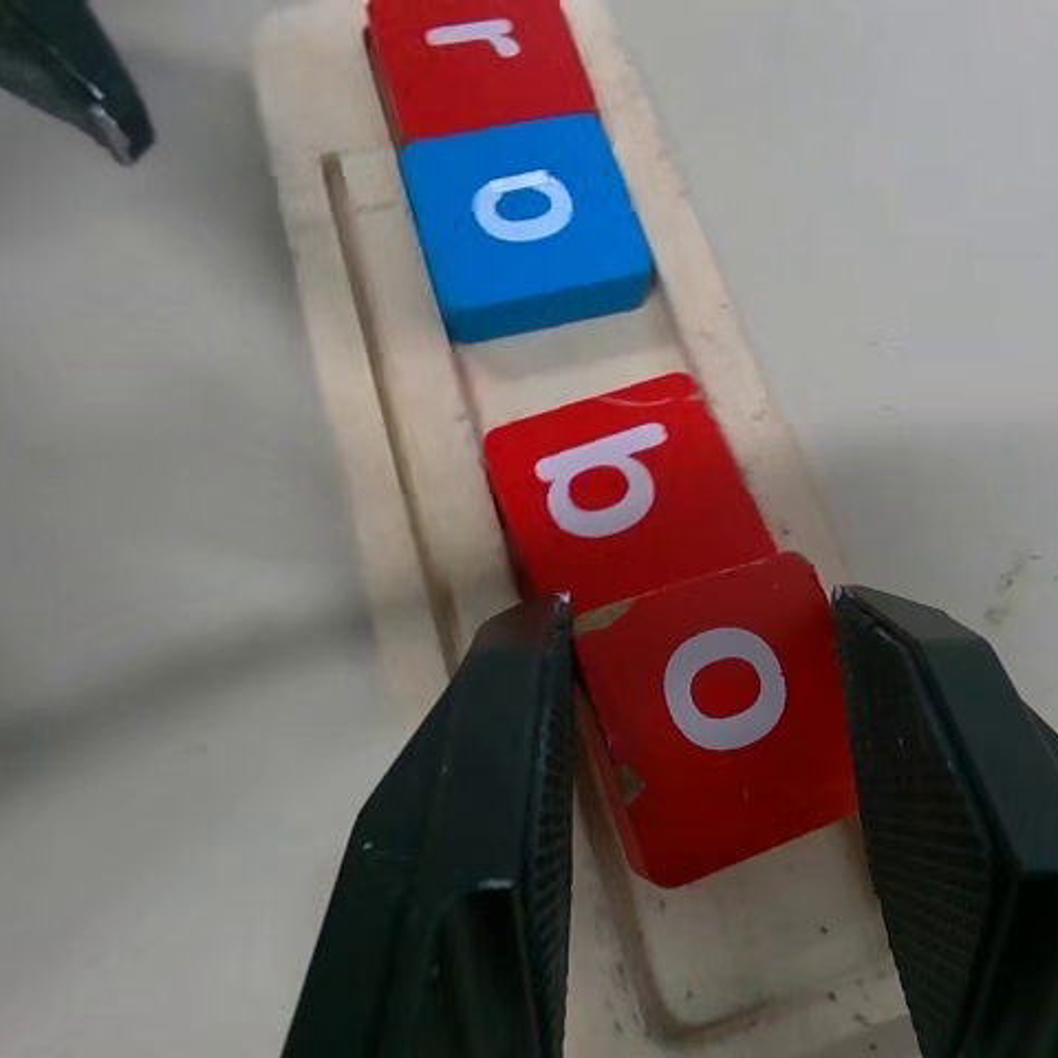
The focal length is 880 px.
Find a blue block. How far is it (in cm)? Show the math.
Location: (534, 243)
Endpoints: (424, 247), (630, 202)
Size in the image = sqrt((630 - 424)**2 + (247 - 202)**2) = 211 px
Actual size ~ 3.1 cm
Distance = focal length * actual size / size in the image = 880 * 3.1 / 211 = 12.9 cm
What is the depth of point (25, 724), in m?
0.106
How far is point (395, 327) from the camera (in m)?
0.126
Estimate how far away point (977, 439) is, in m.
0.130
